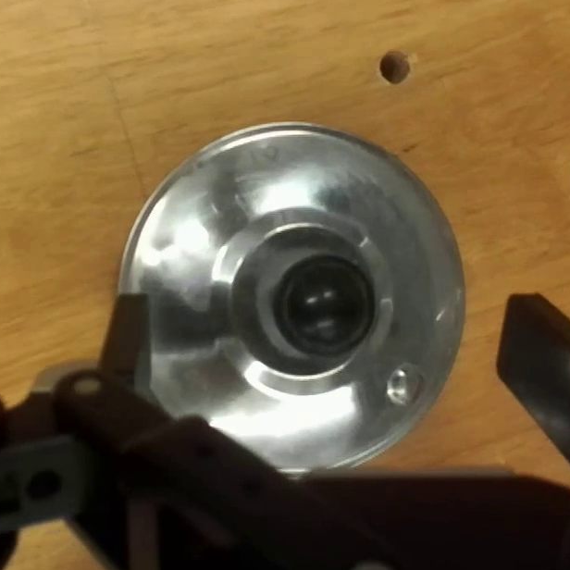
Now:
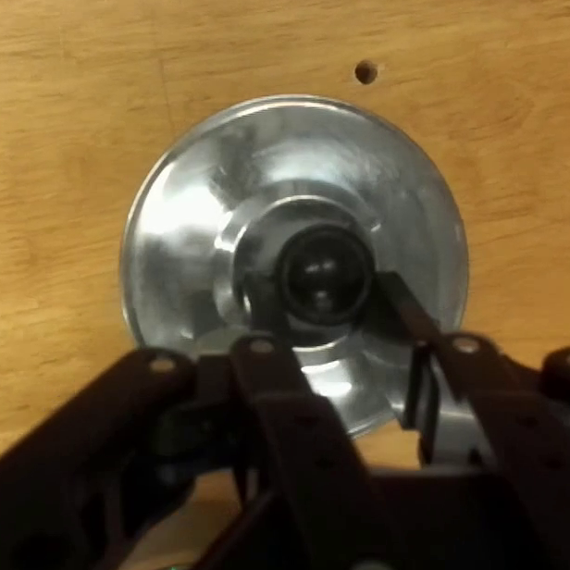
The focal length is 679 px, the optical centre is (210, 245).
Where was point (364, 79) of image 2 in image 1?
[391, 77]
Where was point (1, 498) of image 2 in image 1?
on the gripper
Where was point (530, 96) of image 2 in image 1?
out of view
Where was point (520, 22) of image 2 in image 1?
out of view
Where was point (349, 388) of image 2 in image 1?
moved
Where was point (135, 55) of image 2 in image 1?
[74, 77]
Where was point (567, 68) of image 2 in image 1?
out of view
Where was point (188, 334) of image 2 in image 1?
hidden
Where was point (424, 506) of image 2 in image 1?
on the gripper
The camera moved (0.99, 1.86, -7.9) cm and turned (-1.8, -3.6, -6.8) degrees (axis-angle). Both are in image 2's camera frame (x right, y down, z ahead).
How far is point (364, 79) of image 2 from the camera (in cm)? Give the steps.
Match in image 1: (391, 77)
Lens distortion: small
Without the rotation = (391, 77) rotated by (1.8, 3.6, 6.8) degrees = (460, 77)
Parallax in x = 460 - 364 = 96 px
Pixels from centre = 460 - 210 = 250 px
Depth = (focal length * move right - pixels from centre * move ahead) / parallax = (679 * 0.99 - 250 * (-7.9)) / 96 = (672.21 - (-1975)) / 96 = 2647.21 / 96 = 27.6 cm
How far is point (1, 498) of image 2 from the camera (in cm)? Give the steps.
Match in image 1: it moves with the camera, so can't triangulate
Depth by eye ~ 8.7 cm
